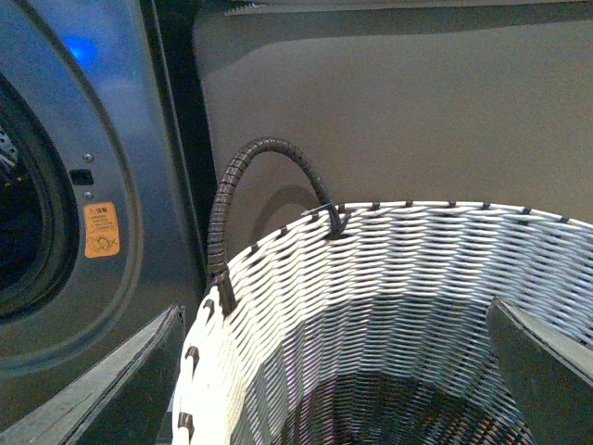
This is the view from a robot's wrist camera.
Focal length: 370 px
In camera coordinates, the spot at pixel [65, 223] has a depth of 37 centimeters.
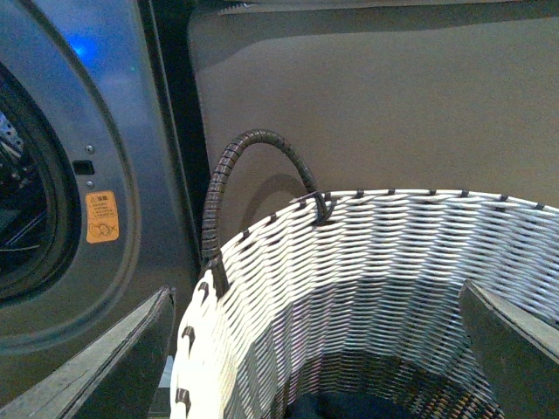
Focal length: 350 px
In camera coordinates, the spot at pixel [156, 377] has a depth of 9 centimeters.
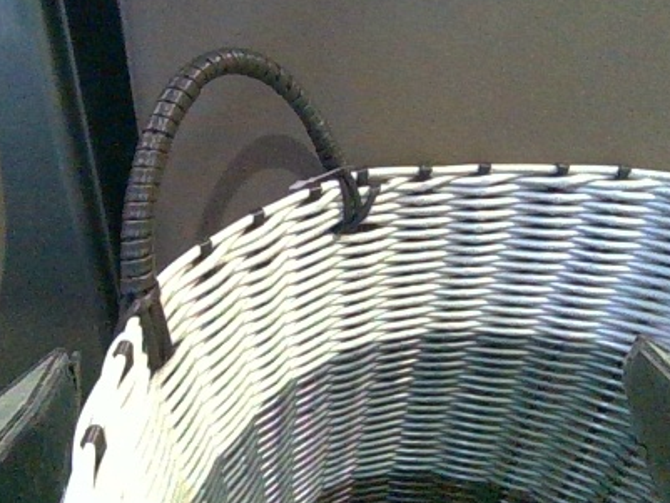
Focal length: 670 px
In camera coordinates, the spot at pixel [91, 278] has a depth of 38 centimeters.
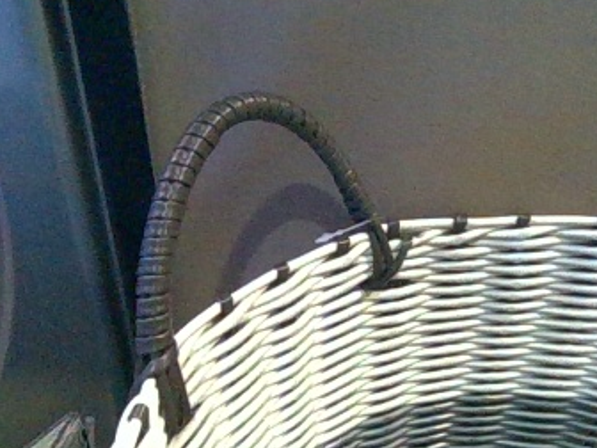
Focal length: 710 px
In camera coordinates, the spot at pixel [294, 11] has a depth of 33 centimeters.
